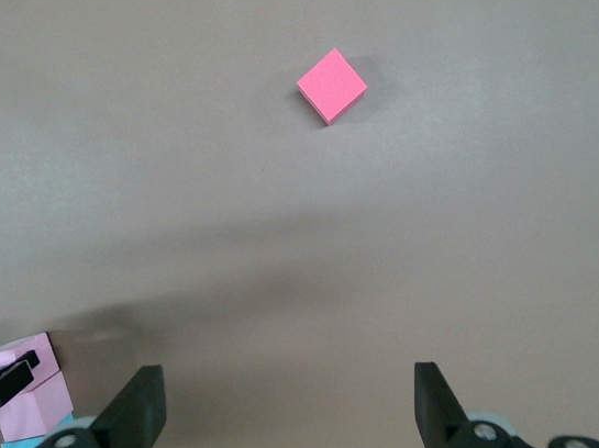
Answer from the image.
Query: If the small matte pink foam cube at pixel (10, 353) is pushed straight away from the pink block at pixel (332, 86), which way does the small matte pink foam cube at pixel (10, 353) slide in the image, left or right?
Result: left
Query: If the camera image were flipped horizontally, on which side of the small matte pink foam cube at pixel (10, 353) would the pink block at pixel (332, 86) appear, right or left?
Result: left
